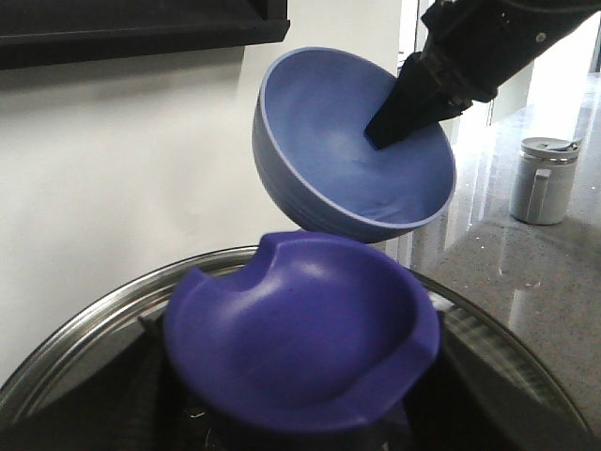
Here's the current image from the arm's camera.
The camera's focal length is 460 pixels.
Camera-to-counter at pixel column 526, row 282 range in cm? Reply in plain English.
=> The z-distance from the camera to the counter at pixel column 526, row 282 is 61.0 cm.
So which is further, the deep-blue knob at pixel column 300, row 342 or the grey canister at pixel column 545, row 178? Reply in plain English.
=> In this photo, of the deep-blue knob at pixel column 300, row 342 and the grey canister at pixel column 545, row 178, the more distant one is the grey canister.
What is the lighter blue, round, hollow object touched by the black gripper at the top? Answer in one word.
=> Bowl
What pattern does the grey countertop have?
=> Fine speckles
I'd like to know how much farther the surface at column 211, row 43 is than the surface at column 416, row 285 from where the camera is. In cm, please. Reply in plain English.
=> How much farther the surface at column 211, row 43 is than the surface at column 416, row 285 from the camera: 36.9 cm.
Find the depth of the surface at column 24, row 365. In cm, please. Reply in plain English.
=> From the viewpoint of this photo, the surface at column 24, row 365 is 19.6 cm away.
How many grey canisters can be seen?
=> There is one grey canister.
